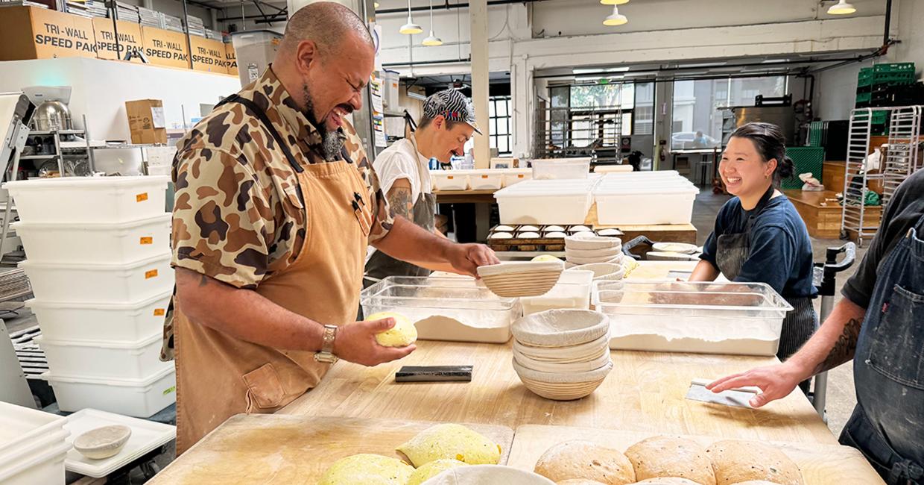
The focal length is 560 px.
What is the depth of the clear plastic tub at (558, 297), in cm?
185.9
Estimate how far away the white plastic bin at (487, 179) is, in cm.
607.4
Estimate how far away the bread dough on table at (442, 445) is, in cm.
106.4
